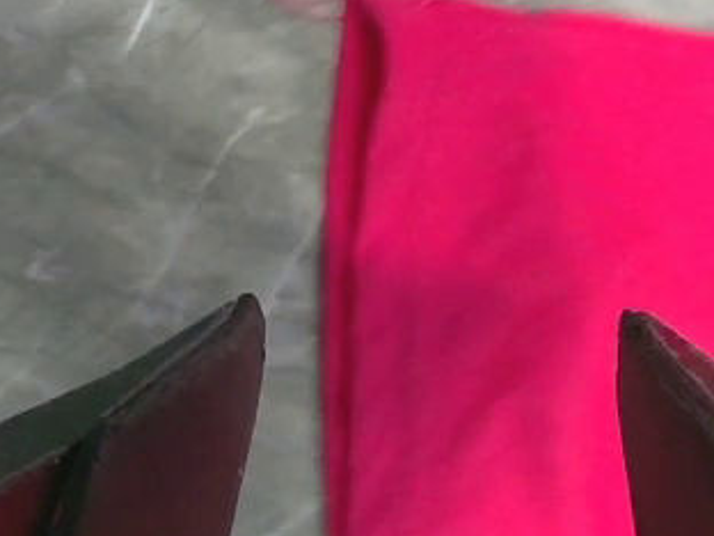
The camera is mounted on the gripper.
The distance from the camera to the surface at (410, 408) is 0.200 m.
Depth comparison of the surface at (305, 360) and the surface at (600, 395): the farther is the surface at (600, 395).
The camera is separated from the surface at (140, 383) by 0.110 m.
The surface at (88, 250) is at a depth of 0.163 m.
